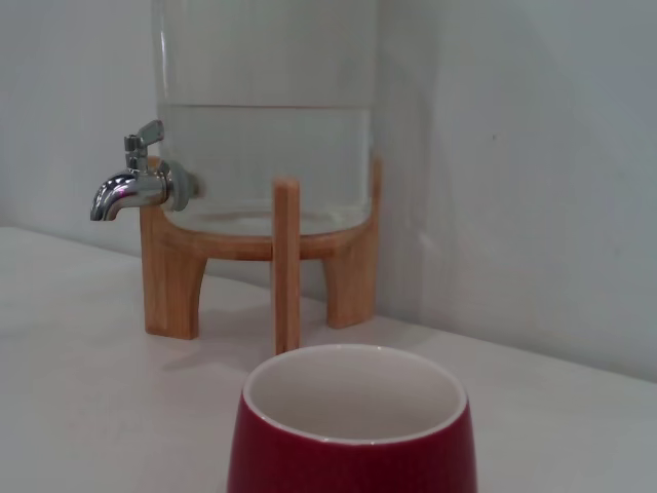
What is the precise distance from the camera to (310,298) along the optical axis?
602 millimetres

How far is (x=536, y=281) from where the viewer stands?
1.580ft

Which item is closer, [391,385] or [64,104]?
[391,385]

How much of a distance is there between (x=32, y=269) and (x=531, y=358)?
52.2 cm

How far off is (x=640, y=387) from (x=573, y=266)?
95 mm

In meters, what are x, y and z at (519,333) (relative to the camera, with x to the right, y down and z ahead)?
(0.148, 0.068, 0.501)

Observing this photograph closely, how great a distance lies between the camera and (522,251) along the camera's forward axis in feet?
1.579

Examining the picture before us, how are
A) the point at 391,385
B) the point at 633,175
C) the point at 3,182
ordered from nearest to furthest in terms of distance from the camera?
1. the point at 391,385
2. the point at 633,175
3. the point at 3,182

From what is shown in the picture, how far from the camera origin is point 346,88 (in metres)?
0.408

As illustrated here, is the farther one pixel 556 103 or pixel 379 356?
pixel 556 103

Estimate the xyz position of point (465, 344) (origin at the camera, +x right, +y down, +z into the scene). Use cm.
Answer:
(10.5, 7.7, 50.4)

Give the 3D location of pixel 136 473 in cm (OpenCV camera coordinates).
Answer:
(-10.4, 11.7, 32.7)

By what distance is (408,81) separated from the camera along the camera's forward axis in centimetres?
49.9

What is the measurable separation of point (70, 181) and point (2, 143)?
165 millimetres

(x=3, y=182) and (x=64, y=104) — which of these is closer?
(x=64, y=104)

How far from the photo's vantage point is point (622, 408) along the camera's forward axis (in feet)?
1.346

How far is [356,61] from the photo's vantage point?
411 millimetres

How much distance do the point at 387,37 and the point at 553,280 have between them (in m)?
0.231

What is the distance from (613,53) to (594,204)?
0.102 meters

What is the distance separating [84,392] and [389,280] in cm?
26.2

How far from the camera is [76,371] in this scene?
441 millimetres

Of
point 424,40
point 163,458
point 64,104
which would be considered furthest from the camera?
point 64,104

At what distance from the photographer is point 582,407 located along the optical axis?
16.17 inches
